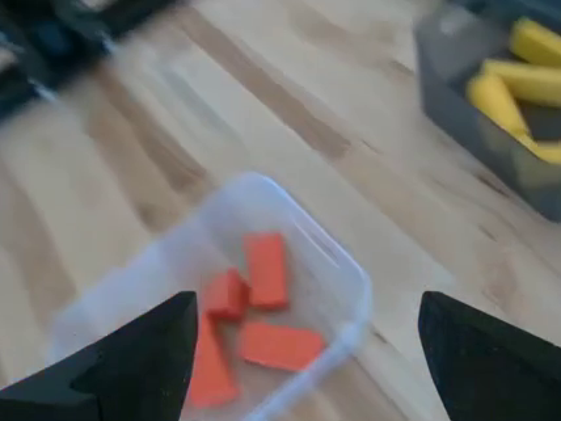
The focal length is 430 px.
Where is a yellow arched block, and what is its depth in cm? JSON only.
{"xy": [490, 97], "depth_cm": 34.9}
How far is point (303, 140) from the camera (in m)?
0.420
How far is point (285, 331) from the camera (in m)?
0.315
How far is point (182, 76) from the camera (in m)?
0.514
